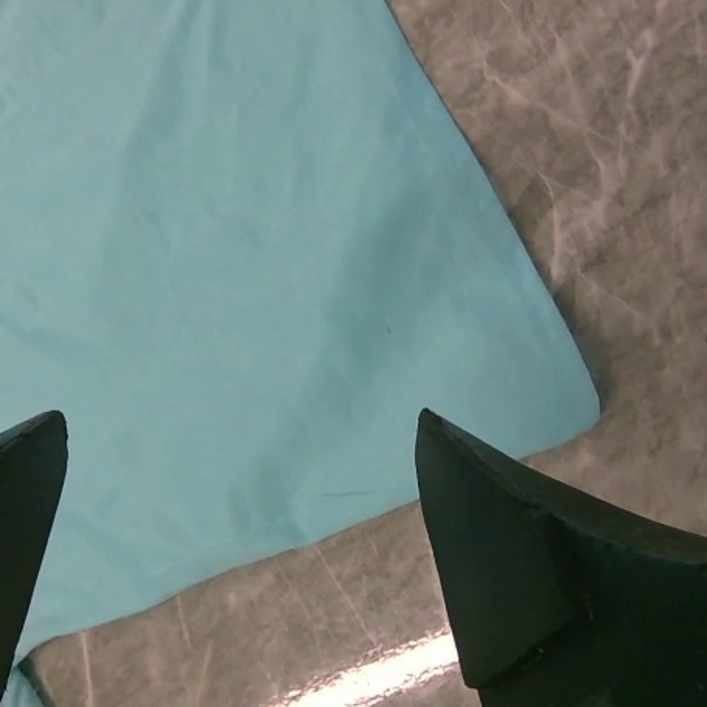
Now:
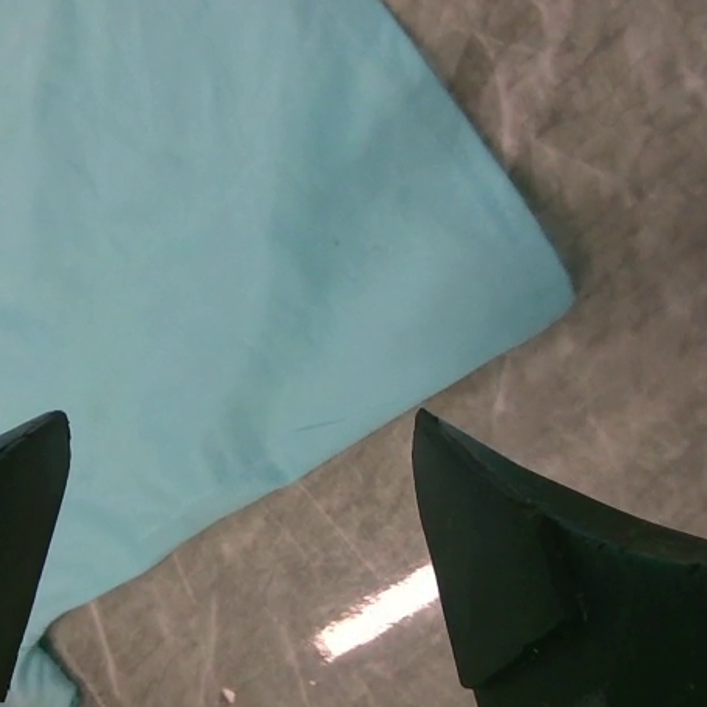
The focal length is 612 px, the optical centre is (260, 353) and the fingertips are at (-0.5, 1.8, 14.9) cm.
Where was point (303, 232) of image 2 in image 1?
[359, 315]
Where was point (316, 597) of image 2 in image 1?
[313, 659]
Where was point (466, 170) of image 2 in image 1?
[517, 287]
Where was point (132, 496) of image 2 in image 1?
[148, 533]
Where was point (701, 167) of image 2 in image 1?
out of view
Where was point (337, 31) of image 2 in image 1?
[419, 150]
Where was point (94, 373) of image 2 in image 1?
[131, 409]
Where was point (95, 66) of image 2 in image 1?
[188, 134]
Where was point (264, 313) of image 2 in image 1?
[310, 381]
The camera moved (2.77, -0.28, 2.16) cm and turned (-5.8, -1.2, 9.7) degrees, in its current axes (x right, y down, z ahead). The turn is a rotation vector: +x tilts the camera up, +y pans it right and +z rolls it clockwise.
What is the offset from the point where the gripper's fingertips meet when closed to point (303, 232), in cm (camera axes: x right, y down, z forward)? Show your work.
Same point in image 1: (359, 315)
Lens distortion: small
Corrected for the turn = (359, 315) rotated by (5.8, 1.2, -9.7) degrees = (360, 235)
Disparity in x = 360 - 303 = 57 px
Pixels from centre = 360 - 260 = 100 px
Depth = (focal length · move right - pixels from centre · move ahead) / disparity = (612 · 2.77 - 100 · 2.16) / 57 = (1695.24 - 216) / 57 = 1479.24 / 57 = 26.0 cm
Right of the camera = (x - centre x) · depth / focal length = (303 - 260) · 26.0 / 612 = 1.8 cm
Down from the camera = (y - centre y) · depth / focal length = (232 - 353) · 26.0 / 612 = -5.1 cm
From the fingertips = (right, down, depth) - fingertips = (1.8, -5.1, 26.0) - (-0.5, 1.8, 14.9) = (2.3, -6.9, 11.1) cm
Between the fingers? no
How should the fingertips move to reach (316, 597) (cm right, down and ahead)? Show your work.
Same point in image 1: (313, 659)
Lens distortion: small
Corrected for the turn = (313, 659) rotated by (5.8, 1.2, -9.7) degrees = (367, 572)
Disparity in x = 367 - 316 = 51 px
Pixels from centre = 367 - 260 = 107 px
Depth = (focal length · move right - pixels from centre · move ahead) / disparity = (612 · 2.77 - 107 · 2.16) / 51 = (1695.24 - 231.12) / 51 = 1464.12 / 51 = 28.7 cm
Right of the camera = (x - centre x) · depth / focal length = (316 - 260) · 28.7 / 612 = 2.6 cm
Down from the camera = (y - centre y) · depth / focal length = (597 - 353) · 28.7 / 612 = 11.4 cm
From the fingertips = (right, down, depth) - fingertips = (2.6, 11.4, 28.7) - (-0.5, 1.8, 14.9) = (3.1, 9.6, 13.8) cm
Between the fingers? no
